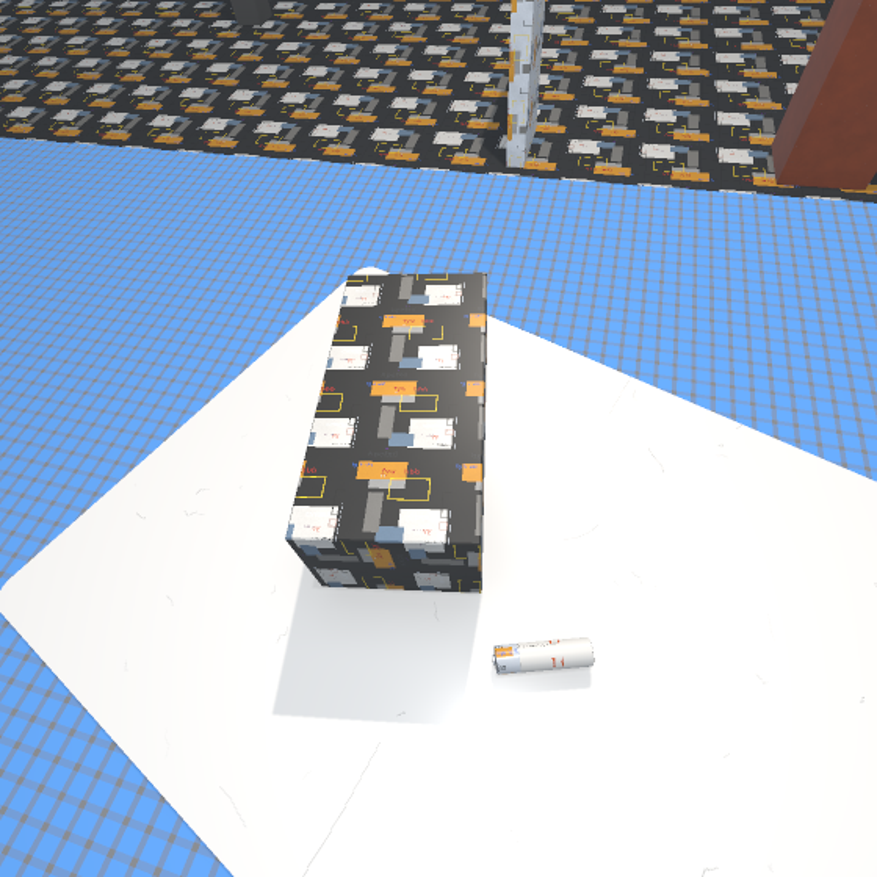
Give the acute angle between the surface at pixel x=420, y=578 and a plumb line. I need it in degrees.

about 0 deg

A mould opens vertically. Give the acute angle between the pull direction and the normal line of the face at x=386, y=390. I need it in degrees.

about 0 deg

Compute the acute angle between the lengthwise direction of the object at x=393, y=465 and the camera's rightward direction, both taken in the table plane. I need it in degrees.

about 86 deg

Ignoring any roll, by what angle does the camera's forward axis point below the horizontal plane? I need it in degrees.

about 56 deg

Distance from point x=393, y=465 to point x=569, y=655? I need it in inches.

about 5.2 inches

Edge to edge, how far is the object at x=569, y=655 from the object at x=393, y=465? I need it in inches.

about 1.2 inches

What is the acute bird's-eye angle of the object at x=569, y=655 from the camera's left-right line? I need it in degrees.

about 4 deg

